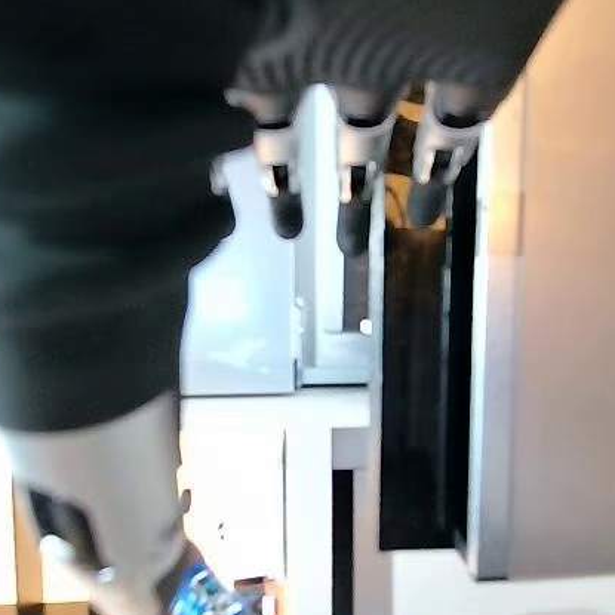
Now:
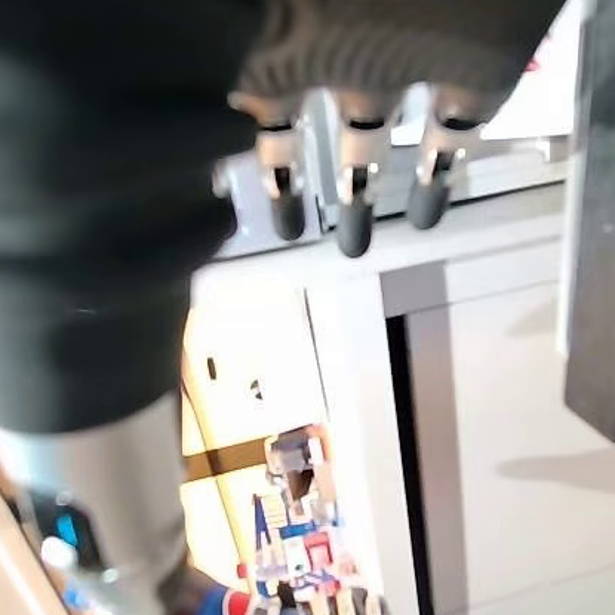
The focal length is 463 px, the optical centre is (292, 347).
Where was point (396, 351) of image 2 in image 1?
[340, 505]
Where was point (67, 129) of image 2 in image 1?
on the gripper
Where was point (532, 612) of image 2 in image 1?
out of view
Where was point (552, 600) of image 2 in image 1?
out of view
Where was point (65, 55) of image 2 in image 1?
on the gripper
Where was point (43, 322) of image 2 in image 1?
on the gripper
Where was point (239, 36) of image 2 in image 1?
on the gripper
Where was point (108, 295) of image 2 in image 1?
on the gripper
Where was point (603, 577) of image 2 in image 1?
out of view
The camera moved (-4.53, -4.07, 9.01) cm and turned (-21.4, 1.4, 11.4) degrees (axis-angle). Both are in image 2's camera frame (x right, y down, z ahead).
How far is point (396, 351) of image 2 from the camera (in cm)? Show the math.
Same point in image 1: (340, 505)
Lens distortion: small
Corrected for the turn = (340, 505) rotated by (21.4, -1.4, -11.4) degrees = (338, 317)
Disparity in x = 338 - 396 = -58 px
Pixels from centre = 338 - 292 = 46 px
Depth = (focal length · move right - pixels from centre · move ahead) / disparity = (463 · (-4.53) - 46 · 9.01) / (-58) = (-2097.39 - 414.46) / (-58) = -2511.85 / (-58) = 43.3 cm
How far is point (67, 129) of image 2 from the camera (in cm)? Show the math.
Same point in image 1: it moves with the camera, so can't triangulate
Depth ≈ 4.5 cm
